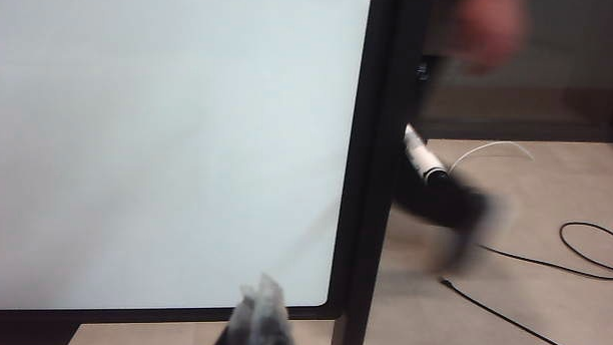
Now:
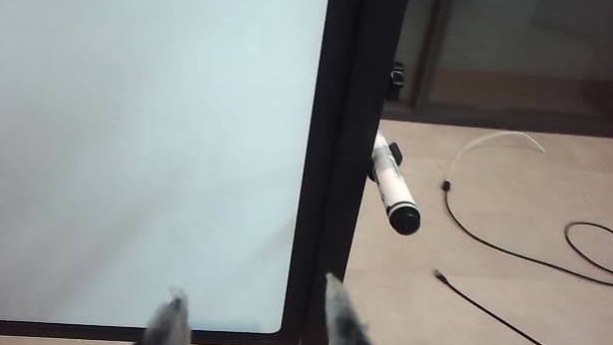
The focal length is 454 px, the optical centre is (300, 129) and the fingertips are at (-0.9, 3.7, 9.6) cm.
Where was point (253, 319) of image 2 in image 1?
[299, 295]
